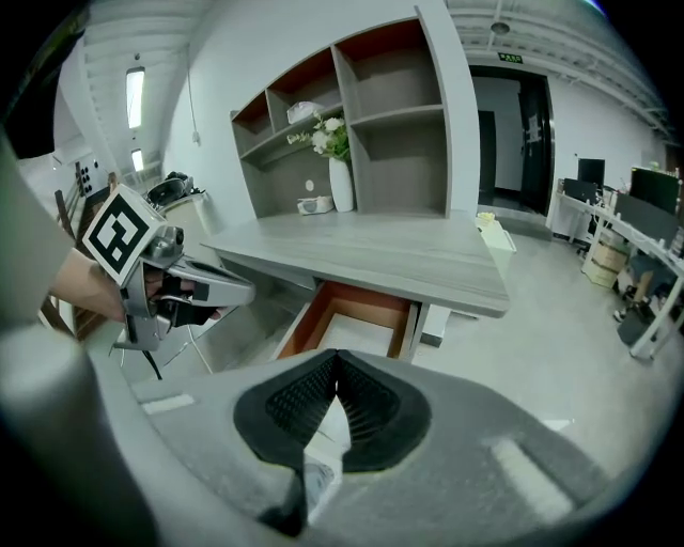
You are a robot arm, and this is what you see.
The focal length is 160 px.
<question>Compute the depth of the spot at pixel (214, 229) in camera coordinates. Use inches.</question>
<answer>around 63.8 inches</answer>
<question>Tell me which of the spot at pixel (355, 362) and the spot at pixel (286, 227) sits nearer to the lens.</question>
<answer>the spot at pixel (355, 362)</answer>
<question>Between the spot at pixel (197, 220) and the spot at pixel (462, 360), what's closest to the camera?</question>
<answer>the spot at pixel (462, 360)</answer>
<question>Report the point-to-point distance between the spot at pixel (286, 227) and the spot at pixel (480, 228). Use inches.</question>
<answer>around 37.2 inches</answer>
<question>How far is the spot at pixel (377, 252) away from the spot at pixel (197, 220) in inches?</question>
<answer>around 69.5 inches</answer>
<question>What's the camera's distance to the spot at pixel (377, 252) in inches?</question>
<answer>around 9.9 inches</answer>
